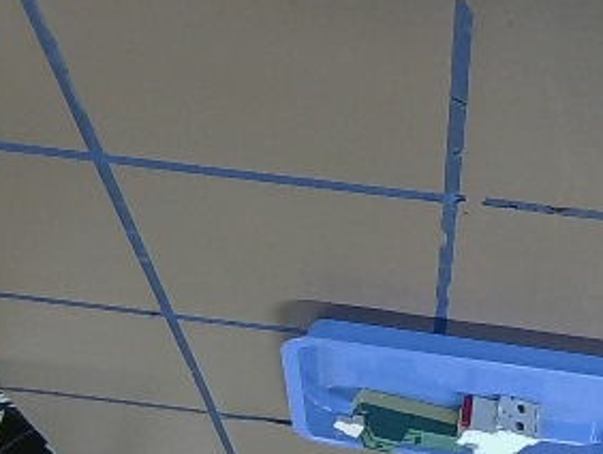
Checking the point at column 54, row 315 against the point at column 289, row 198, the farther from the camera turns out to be the point at column 54, row 315.
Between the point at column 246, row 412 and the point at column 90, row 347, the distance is 0.183 m.
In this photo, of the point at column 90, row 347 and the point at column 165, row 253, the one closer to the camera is the point at column 165, row 253.
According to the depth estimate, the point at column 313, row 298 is 0.816 m from the camera.
